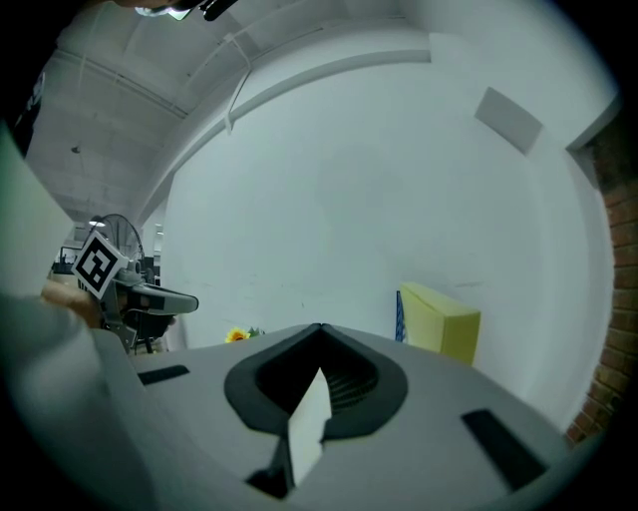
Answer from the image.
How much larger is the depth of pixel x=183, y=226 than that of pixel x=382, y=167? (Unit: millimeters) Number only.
426
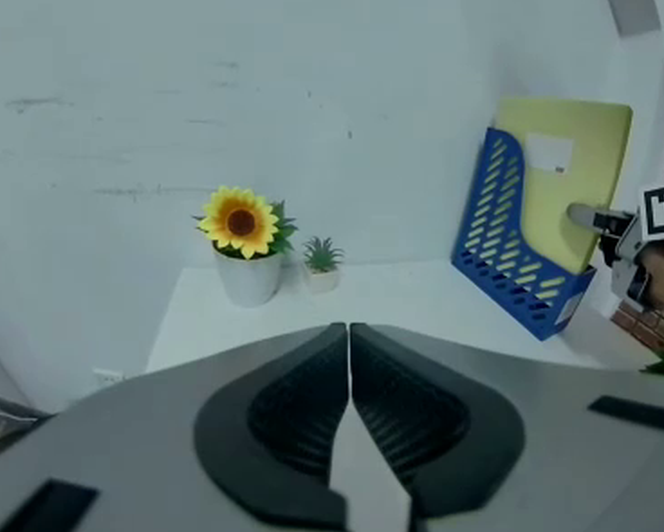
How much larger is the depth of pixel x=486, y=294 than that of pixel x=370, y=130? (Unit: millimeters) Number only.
80
